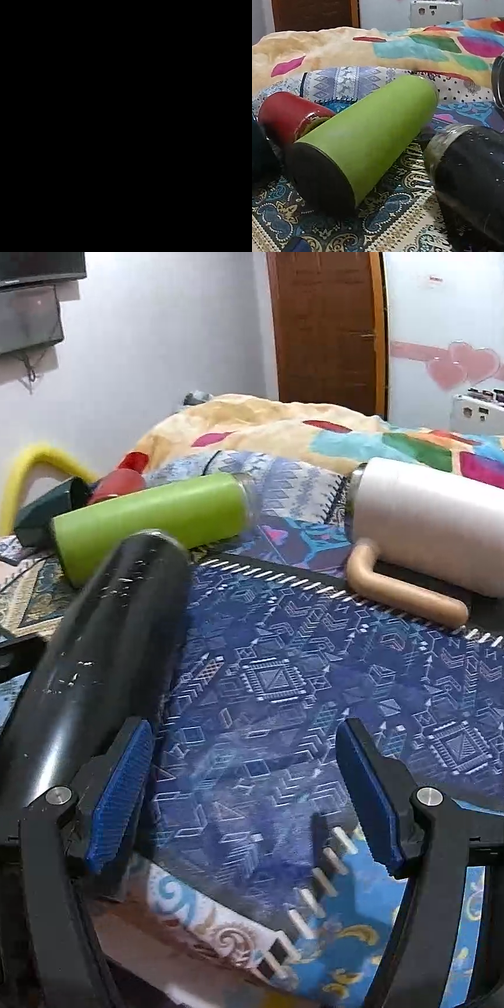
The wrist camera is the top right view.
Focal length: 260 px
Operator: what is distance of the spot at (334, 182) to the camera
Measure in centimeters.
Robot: 16.2 centimeters
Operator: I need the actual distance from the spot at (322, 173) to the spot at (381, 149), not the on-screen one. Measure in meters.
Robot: 0.049 meters
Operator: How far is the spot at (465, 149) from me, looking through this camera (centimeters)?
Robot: 14.6 centimeters
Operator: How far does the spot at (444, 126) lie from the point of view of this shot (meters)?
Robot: 0.295 meters
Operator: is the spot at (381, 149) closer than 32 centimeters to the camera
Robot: yes
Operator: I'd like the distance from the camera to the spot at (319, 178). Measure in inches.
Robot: 6.6 inches
